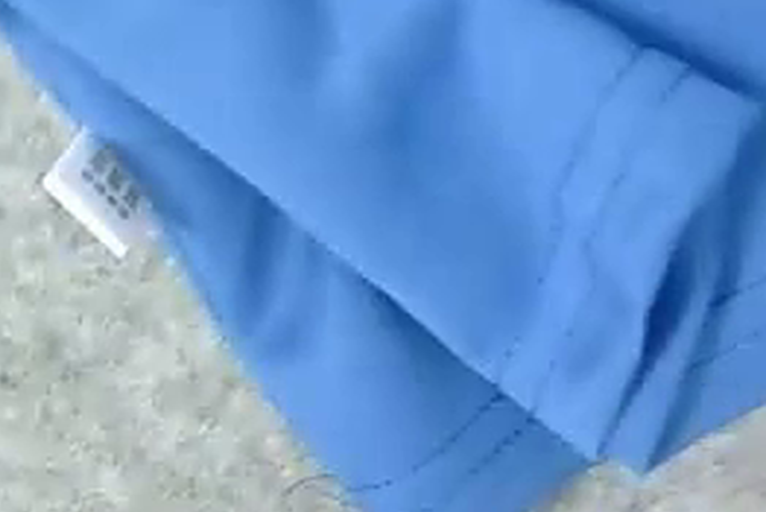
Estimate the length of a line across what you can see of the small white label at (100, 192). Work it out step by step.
Real span ≈ 1.7 cm
Endpoints: (63, 155), (148, 240)
Span in the image = √((148 − 63)² + (240 − 155)²) = 120 px
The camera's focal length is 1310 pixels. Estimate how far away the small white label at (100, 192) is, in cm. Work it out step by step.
Depth = focal length × real span ÷ span in the image = 1310 × 1.7 ÷ 120 = 18.6 cm
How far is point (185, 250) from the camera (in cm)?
19.0
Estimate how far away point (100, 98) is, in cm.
17.9
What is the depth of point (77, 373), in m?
0.21
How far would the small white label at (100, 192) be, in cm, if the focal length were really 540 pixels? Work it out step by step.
Depth = focal length × real span ÷ span in the image = 540 × 1.7 ÷ 120 = 7.7 cm
